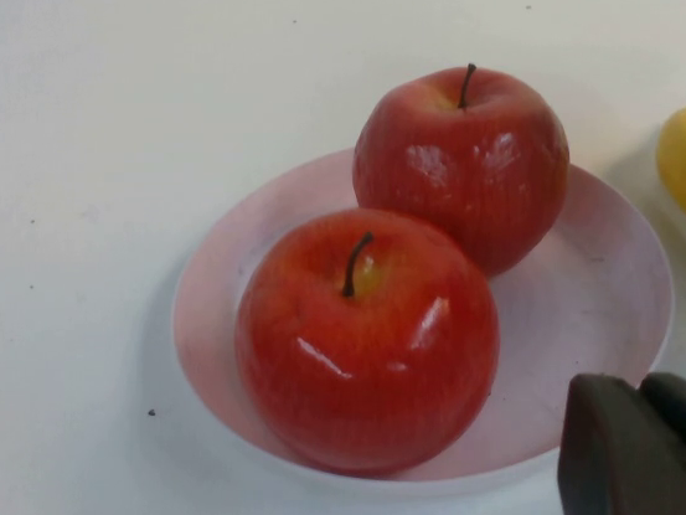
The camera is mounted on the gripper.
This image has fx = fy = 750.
the pink plate at (591, 286) depth from viewpoint - 11.7 inches
the point at (35, 511) range from camera - 10.1 inches
the point at (436, 353)-to-point at (71, 55) depth gap - 12.4 inches
